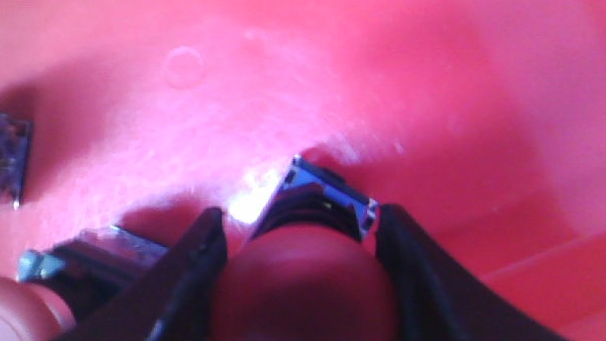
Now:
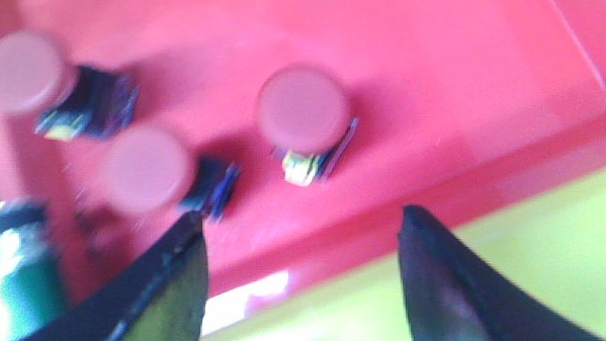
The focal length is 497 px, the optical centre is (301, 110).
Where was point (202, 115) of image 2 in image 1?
[131, 168]
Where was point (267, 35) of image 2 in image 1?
[224, 36]
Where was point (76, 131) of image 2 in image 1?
out of view
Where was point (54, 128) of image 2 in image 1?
out of view
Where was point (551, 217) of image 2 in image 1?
out of view
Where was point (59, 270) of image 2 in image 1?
out of view
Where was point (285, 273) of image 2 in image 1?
out of view
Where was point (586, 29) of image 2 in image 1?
out of view
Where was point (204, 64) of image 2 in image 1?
[130, 85]
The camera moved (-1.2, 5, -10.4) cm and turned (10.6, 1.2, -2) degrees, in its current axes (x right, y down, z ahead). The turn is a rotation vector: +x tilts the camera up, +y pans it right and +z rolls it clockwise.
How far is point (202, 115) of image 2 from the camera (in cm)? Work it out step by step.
Match in image 1: (131, 168)
Lens distortion: small
Corrected for the turn = (131, 168) rotated by (-10.6, -1.2, 2) degrees = (109, 259)
Parallax in y = 259 - 115 = 144 px
Pixels from centre = 259 - 110 = 149 px
Depth = (focal length * move down - pixels from centre * move ahead) / parallax = (497 * 5 - 149 * (-10.4)) / 144 = (2485 - (-1549.6)) / 144 = 4034.6 / 144 = 28.0 cm
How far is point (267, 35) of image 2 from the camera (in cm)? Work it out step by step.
Match in image 1: (224, 36)
Lens distortion: small
Corrected for the turn = (224, 36) rotated by (-10.6, -1.2, 2) degrees = (215, 126)
Parallax in y = 126 - 35 = 91 px
Pixels from centre = 126 - 110 = 16 px
Depth = (focal length * move down - pixels from centre * move ahead) / parallax = (497 * 5 - 16 * (-10.4)) / 91 = (2485 - (-166.4)) / 91 = 2651.4 / 91 = 29.1 cm
